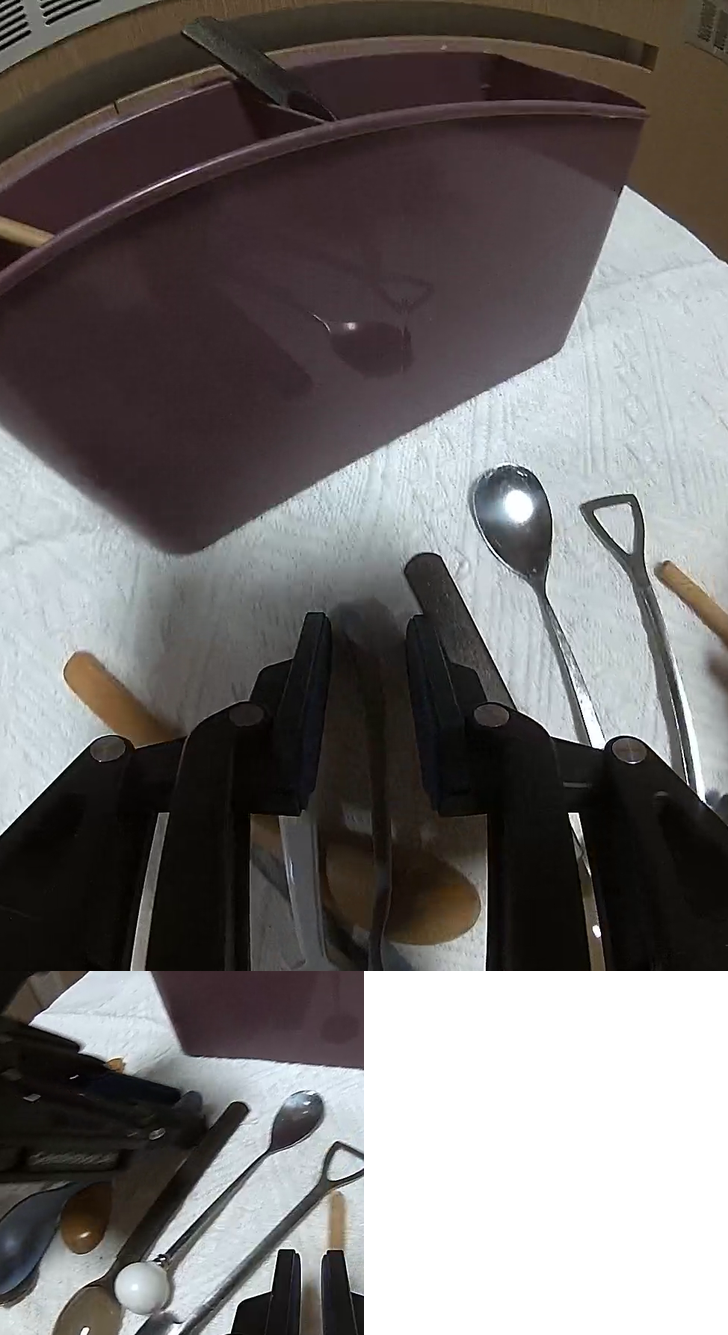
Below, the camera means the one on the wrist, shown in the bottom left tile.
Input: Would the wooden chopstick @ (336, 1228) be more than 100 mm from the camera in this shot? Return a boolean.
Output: True
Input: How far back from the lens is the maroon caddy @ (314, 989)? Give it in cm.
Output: 19.1 cm.
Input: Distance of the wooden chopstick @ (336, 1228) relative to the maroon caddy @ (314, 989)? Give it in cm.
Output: 11.7 cm.
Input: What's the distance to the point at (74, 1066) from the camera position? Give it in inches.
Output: 8.0 in.
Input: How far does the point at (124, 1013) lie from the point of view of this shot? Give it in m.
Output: 0.355 m.
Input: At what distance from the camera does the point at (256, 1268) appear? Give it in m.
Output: 0.166 m.
